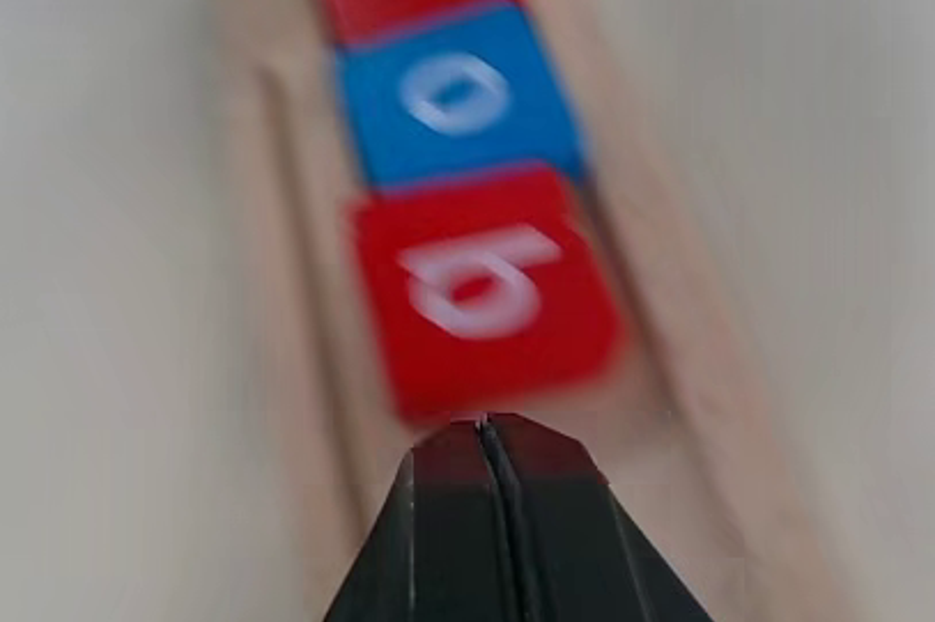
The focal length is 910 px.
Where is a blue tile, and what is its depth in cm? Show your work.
Pixel: (458, 97)
Edges: (359, 145), (559, 85)
Size in the image = sqrt((559 - 359)^2 + (145 - 85)^2) = 209 px
Physical size: about 3.0 cm
Depth = focal length * physical size / size in the image = 910 * 3.0 / 209 = 13.1 cm
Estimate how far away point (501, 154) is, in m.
0.125
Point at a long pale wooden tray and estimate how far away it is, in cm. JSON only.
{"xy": [676, 430], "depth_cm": 11.3}
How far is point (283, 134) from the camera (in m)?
0.143
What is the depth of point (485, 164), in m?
0.124
